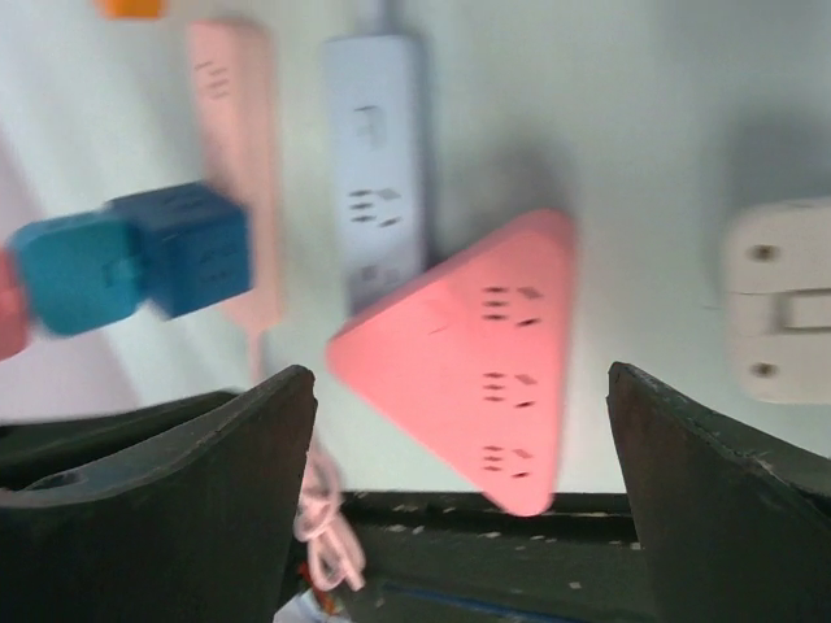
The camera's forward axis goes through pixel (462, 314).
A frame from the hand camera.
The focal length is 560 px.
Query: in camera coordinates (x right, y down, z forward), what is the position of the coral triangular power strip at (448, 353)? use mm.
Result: -6, 18, 253
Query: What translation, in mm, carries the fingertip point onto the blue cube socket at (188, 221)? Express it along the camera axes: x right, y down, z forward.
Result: -156, -70, 169
